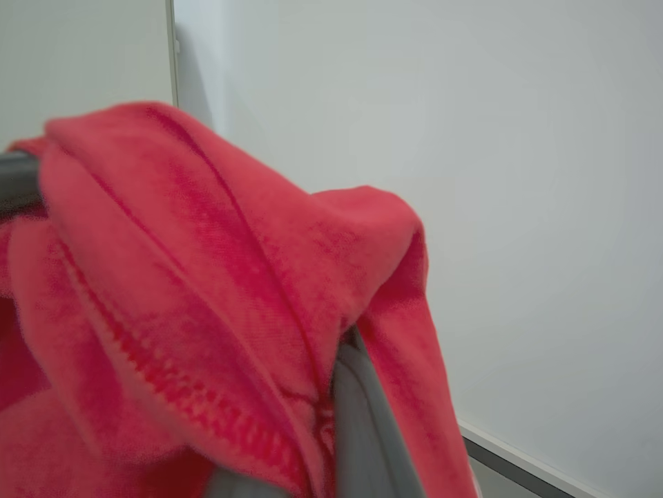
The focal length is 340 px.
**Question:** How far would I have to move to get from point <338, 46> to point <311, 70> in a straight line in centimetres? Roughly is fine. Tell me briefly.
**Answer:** Just about 7 centimetres.

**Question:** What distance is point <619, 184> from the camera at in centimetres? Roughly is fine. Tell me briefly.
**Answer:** Roughly 43 centimetres.

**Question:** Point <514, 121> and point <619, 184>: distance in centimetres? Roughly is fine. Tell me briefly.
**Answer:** About 16 centimetres.

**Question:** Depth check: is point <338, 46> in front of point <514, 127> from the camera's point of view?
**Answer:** no

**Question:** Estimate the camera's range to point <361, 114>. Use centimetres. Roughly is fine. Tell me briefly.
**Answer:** Depth: 64 centimetres.

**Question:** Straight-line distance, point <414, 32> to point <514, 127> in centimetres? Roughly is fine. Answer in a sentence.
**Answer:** They're about 21 centimetres apart.

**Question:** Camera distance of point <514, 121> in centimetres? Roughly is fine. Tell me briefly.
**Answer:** Maybe 49 centimetres.

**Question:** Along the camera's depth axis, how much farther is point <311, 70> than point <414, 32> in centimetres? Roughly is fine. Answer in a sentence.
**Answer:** Point <311, 70> is farther by 14 centimetres.

